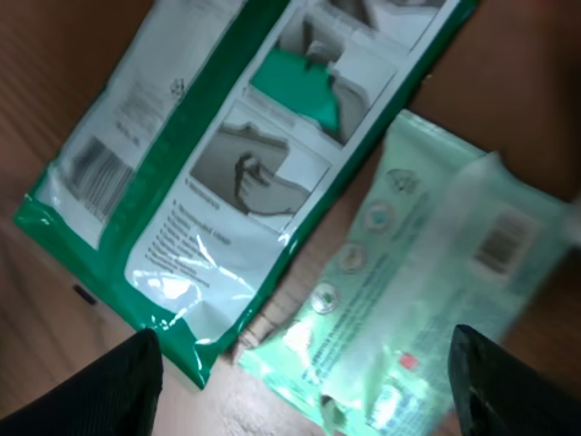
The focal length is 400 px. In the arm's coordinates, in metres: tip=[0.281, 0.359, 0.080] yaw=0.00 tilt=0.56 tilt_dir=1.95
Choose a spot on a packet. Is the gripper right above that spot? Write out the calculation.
Packet: pixel (453, 250)
Going straight down, the gripper lands at: (335, 320)
Offset right in the picture ≈ 0.045 m
Offset up in the picture ≈ 0.028 m
Picture right, in the arm's axes = (cos(yaw), sin(yaw)) = (cos(0.00), sin(0.00)) = (1.000, 0.000)
Picture up, in the arm's axes = (-sin(yaw), cos(yaw)) = (0.000, 1.000)
Move = offset right × picture right + offset up × picture up = 0.045 × (1.000, 0.000) + 0.028 × (0.000, 1.000) = (0.045, 0.028) m
New position = tip + move = (0.281, 0.359) + (0.045, 0.028) = (0.326, 0.387) m
Length of the move = √(0.045² + 0.028²) = 0.053 m
Lined up (within 0.02 m)? 0.053 ≥ 0.02, so no
